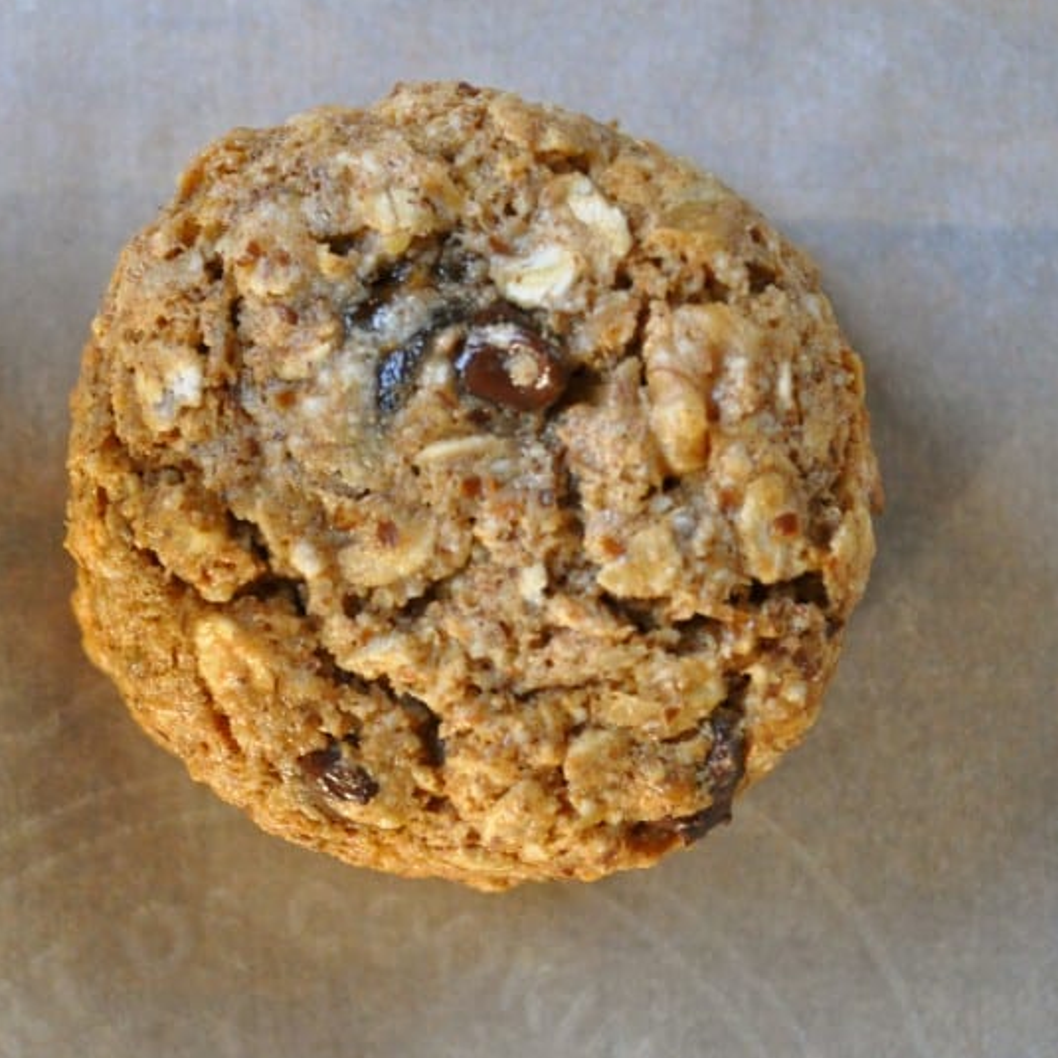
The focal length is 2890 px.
Question: Say which is more distant from the camera: the point at <938, 275> or the point at <325, 186>. Tell me briefly.
Answer: The point at <938, 275> is the more distant one.

Question: Say which is more distant from the camera: the point at <926, 74> or the point at <509, 697>. Tell me briefly.
Answer: The point at <926, 74> is the more distant one.

Question: How far back from the lens is the cookie @ <467, 487>? Tell me briefly.
Answer: The camera is 213 millimeters from the cookie @ <467, 487>.

Question: distance camera the melted chocolate chip @ <718, 776>
Tell me briefly.
Answer: Its depth is about 219 millimeters.

Question: The cookie @ <467, 487> to the melted chocolate chip @ <718, 776>, how far? Tell me briefly.
Answer: Best guess: 30 millimeters.

Question: What distance is there between the point at <938, 275> and the point at <926, 74>? Tell me briefly.
Answer: Best guess: 18 millimeters.

